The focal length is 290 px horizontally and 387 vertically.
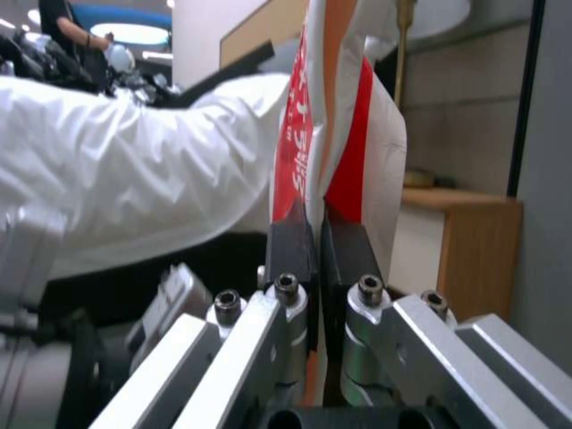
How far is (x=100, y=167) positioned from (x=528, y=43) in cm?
94.6

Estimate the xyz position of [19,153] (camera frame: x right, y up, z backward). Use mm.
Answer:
(-437, 76, -469)

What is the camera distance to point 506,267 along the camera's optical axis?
681 millimetres

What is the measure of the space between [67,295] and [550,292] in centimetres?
104.3

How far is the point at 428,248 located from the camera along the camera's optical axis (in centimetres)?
55.5

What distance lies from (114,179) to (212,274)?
0.920 ft

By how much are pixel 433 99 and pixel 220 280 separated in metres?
0.751

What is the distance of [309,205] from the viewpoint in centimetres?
13.0

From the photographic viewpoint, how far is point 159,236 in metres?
0.597

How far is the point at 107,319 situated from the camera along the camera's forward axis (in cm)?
60.9

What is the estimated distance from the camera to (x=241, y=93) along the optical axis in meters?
0.627

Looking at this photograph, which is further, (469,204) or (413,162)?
(413,162)

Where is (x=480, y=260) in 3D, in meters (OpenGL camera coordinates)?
(0.410, -0.072, -0.607)

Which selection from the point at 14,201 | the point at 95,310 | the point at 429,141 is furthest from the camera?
the point at 429,141

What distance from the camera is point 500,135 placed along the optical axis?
73.1cm

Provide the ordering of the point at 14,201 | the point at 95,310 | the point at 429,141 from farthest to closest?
the point at 429,141 > the point at 95,310 > the point at 14,201

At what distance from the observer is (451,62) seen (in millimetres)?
830

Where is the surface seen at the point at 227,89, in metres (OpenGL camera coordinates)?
(-0.131, 0.209, -0.642)

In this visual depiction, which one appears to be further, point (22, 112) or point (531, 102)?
point (531, 102)

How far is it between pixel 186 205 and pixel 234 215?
0.104m

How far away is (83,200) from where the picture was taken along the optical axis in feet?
1.686

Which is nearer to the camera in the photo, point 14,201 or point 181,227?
point 14,201

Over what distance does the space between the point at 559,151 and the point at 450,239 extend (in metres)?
0.346
